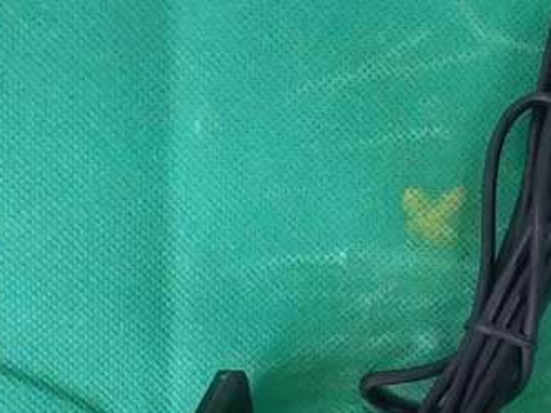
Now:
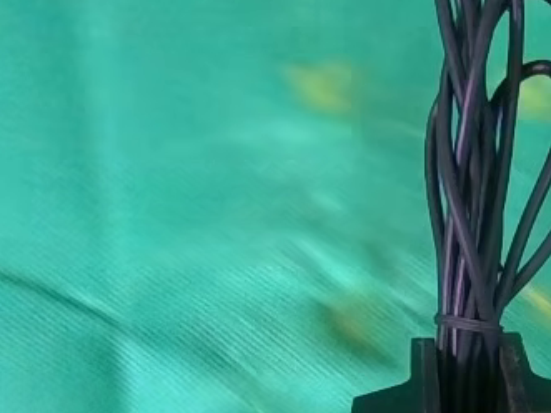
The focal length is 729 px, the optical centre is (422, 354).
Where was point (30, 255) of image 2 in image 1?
[77, 366]
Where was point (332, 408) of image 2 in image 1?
out of view
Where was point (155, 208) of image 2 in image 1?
[227, 329]
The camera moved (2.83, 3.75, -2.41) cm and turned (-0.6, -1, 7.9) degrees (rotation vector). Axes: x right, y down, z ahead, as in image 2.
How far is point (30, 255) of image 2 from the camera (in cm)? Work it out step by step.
Match in image 1: (77, 366)
Lens distortion: small
Corrected for the turn = (77, 366) rotated by (0.6, 1, -7.9) degrees = (97, 404)
Shift in y = 404 - 255 = 149 px
Pixels from centre = 404 - 354 = 50 px
Depth = (focal length * move down - pixels from centre * move ahead) / shift = (729 * 3.75 - 50 * (-2.41)) / 149 = (2733.75 - (-120.5)) / 149 = 2854.25 / 149 = 19.2 cm
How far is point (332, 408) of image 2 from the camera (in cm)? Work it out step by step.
Match in image 1: out of view, so can't triangulate
Depth ≈ 20.9 cm
